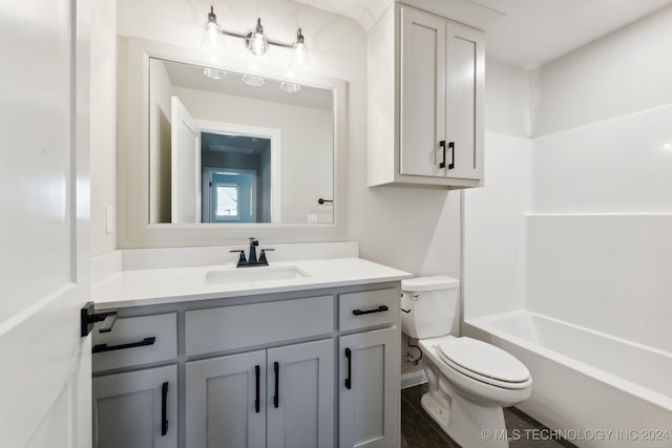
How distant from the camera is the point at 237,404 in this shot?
3.31 ft

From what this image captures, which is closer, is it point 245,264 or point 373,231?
point 245,264

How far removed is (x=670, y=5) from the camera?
1.64 metres

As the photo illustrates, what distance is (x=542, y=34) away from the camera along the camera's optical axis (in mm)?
1928

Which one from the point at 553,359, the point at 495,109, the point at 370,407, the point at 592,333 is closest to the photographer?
the point at 370,407

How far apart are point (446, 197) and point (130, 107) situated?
1970 mm

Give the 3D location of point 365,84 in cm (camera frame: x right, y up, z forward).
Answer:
(19, 90, 176)

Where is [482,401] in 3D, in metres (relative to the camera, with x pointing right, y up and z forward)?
(0.69, -0.84, 1.29)

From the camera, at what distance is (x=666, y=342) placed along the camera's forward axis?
161 centimetres

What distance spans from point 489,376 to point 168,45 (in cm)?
221

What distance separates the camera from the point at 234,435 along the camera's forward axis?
1005 millimetres

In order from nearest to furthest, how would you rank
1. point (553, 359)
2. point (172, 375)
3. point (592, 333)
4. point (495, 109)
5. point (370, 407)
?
point (172, 375) → point (370, 407) → point (553, 359) → point (592, 333) → point (495, 109)

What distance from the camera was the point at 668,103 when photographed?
65.4 inches

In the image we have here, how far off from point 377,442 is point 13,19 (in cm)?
167

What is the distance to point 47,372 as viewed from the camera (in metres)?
0.44

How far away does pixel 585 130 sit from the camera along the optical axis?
2.02 metres

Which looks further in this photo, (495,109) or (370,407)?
(495,109)

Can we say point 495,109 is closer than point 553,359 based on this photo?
No

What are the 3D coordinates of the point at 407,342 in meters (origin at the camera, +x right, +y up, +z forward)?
(0.50, -0.83, 1.90)

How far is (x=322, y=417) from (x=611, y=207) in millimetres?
2300

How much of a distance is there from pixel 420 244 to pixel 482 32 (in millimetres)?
1388

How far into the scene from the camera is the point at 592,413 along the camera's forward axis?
4.48ft

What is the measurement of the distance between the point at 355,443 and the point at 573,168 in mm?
2401
